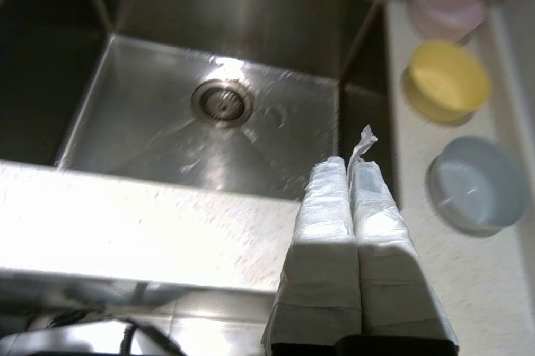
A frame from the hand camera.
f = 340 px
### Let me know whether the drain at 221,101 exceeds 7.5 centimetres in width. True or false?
True.

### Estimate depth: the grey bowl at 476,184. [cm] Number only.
42.8

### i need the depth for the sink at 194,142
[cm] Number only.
62.0

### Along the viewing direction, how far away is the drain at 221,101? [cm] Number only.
66.6

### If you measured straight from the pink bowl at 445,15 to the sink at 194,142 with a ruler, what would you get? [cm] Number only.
46.8

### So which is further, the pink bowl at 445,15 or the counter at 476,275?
pink bowl

